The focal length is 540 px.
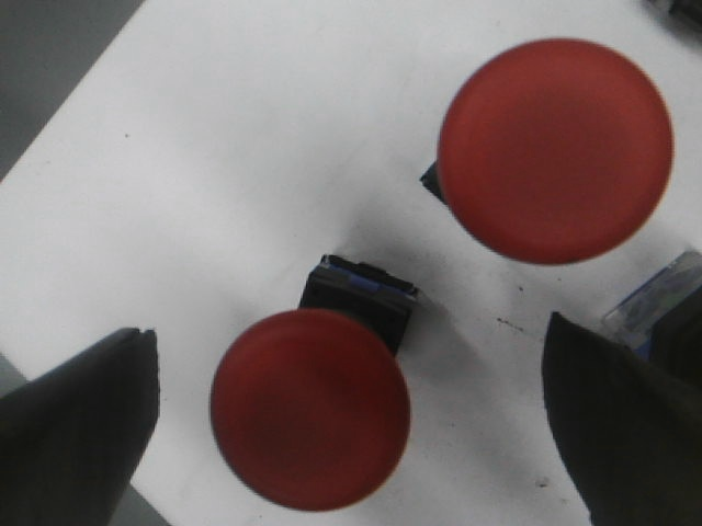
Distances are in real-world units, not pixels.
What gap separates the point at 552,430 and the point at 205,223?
120mm

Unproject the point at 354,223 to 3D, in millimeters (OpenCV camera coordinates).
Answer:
(1, -6, 173)

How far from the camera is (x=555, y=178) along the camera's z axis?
9.1cm

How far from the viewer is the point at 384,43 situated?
166mm

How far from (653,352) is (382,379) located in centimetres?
8.3

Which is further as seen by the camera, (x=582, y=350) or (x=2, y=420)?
(x=582, y=350)

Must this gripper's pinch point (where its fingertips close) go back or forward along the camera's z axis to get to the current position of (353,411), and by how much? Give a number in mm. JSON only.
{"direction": "back", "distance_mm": 18}

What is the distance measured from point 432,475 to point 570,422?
8.0cm

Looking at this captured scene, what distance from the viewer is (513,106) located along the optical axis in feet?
0.300

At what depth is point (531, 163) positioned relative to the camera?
0.301ft

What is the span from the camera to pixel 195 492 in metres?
0.190

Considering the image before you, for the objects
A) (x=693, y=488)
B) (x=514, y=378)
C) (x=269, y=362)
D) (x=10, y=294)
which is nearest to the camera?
(x=693, y=488)

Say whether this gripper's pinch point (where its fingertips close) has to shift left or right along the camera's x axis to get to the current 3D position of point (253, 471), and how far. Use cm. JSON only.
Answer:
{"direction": "left", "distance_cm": 1.8}

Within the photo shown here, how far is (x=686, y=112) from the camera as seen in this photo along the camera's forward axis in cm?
15.7

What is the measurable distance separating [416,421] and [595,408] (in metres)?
0.085

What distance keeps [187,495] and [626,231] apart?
0.558ft

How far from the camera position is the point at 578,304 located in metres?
0.166

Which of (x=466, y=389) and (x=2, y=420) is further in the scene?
(x=466, y=389)

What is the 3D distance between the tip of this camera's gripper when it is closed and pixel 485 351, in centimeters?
6.9

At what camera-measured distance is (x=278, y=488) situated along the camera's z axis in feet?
0.333

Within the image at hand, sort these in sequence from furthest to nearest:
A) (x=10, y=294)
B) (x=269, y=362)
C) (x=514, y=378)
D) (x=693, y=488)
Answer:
(x=10, y=294), (x=514, y=378), (x=269, y=362), (x=693, y=488)

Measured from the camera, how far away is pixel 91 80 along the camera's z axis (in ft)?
0.594

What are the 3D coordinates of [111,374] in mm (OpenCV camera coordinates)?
(-42, 24, 96)

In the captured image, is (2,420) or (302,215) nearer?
(2,420)

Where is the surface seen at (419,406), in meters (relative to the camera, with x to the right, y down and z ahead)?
(0.022, 0.053, 0.175)

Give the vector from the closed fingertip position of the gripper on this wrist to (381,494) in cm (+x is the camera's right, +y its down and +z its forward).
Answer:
(1.0, 5.1, 6.4)

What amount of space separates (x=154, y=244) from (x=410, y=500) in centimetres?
12.0
